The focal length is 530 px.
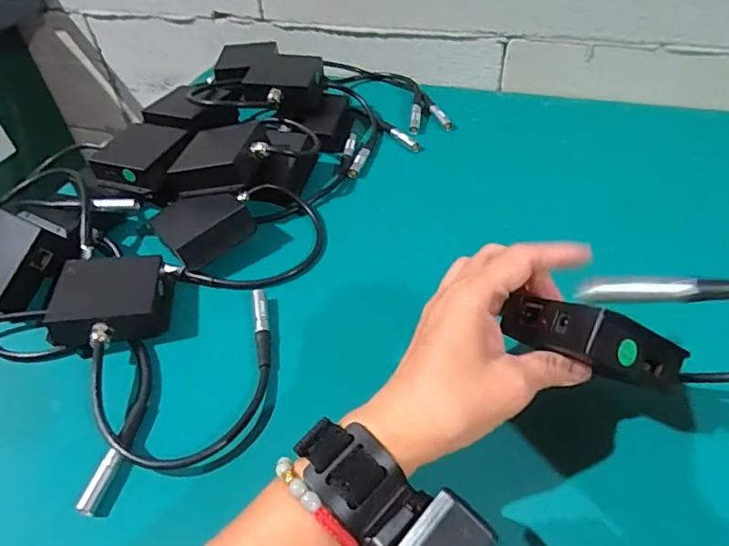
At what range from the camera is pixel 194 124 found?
52.2 cm

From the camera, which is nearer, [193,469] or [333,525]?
[333,525]

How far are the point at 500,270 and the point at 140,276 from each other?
0.313 m

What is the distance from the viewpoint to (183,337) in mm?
400

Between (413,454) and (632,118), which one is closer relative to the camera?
(413,454)

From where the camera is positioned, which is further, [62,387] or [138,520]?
[62,387]

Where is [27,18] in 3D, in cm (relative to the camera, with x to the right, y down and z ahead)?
(-48.6, -36.8, 78.3)

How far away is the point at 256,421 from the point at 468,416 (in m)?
0.154

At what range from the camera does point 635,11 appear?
0.543 m

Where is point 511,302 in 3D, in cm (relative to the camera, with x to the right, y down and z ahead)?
(8.8, 1.8, 31.7)

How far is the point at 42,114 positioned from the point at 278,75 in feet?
1.963

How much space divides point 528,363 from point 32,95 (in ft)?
3.106

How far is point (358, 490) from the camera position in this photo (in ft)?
0.778

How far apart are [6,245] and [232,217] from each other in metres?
0.171

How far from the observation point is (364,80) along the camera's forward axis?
2.206 feet

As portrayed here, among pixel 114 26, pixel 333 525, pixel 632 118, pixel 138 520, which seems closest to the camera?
pixel 333 525

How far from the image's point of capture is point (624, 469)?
0.300 meters

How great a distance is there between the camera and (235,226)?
0.442 meters

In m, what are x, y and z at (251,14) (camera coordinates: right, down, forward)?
(-0.143, -0.328, 0.680)

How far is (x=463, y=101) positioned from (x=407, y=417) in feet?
1.538

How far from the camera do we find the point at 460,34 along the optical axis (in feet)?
2.008

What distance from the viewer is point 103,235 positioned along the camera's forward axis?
1.513ft

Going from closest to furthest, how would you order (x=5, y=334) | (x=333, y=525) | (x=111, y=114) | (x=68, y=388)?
(x=333, y=525), (x=68, y=388), (x=5, y=334), (x=111, y=114)
